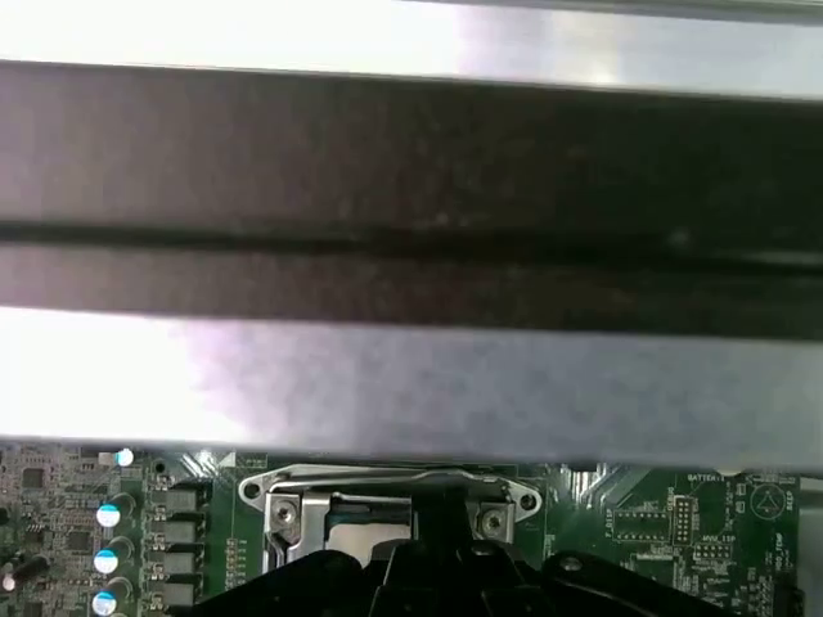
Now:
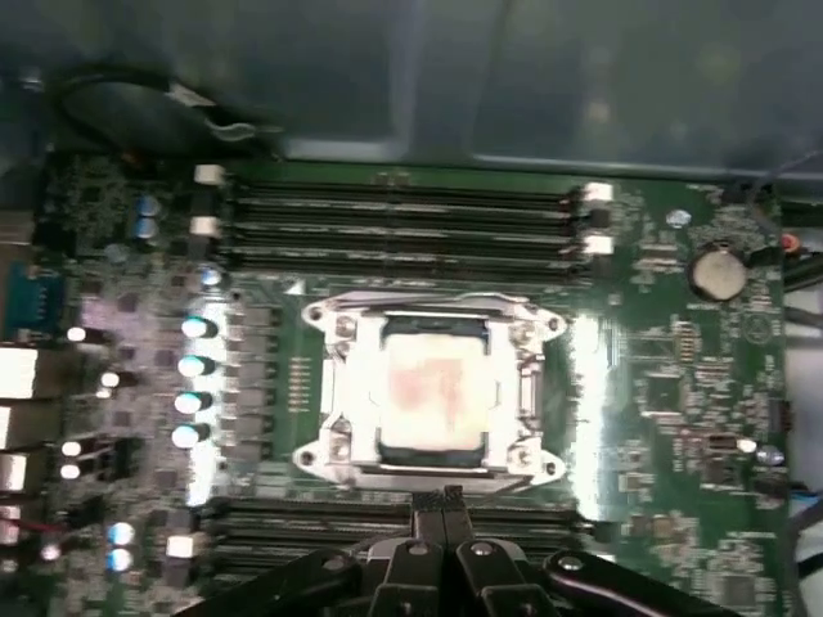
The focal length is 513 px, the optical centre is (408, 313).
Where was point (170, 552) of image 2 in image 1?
out of view
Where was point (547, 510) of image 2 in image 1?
out of view
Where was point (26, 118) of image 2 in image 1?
out of view
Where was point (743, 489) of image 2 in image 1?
out of view
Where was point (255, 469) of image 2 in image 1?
out of view
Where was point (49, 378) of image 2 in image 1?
out of view
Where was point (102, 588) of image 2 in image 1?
out of view
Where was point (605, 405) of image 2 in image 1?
hidden
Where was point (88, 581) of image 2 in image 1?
out of view
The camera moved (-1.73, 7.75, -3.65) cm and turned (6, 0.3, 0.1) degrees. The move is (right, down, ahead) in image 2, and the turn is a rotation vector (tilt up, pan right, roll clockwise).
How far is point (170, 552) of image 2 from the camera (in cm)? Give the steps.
In image 1: out of view, so can't triangulate
Depth by eye ≈ 17.5 cm
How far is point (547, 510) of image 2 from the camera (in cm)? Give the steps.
In image 1: out of view, so can't triangulate
Depth by eye ≈ 19.4 cm
